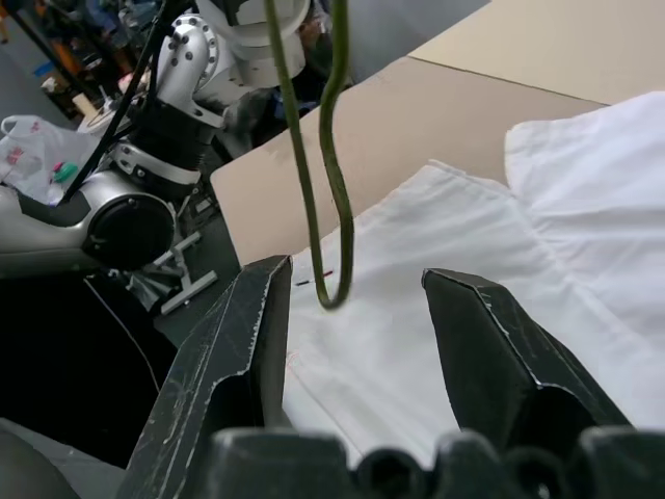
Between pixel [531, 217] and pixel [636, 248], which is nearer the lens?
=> Pixel [636, 248]
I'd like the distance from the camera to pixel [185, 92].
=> 278 millimetres
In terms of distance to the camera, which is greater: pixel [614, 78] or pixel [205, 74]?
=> Pixel [614, 78]
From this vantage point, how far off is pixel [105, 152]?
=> 307 millimetres
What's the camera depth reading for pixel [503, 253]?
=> 306 millimetres
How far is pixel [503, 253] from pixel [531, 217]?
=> 40 millimetres
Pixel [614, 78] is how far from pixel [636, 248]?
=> 233 millimetres
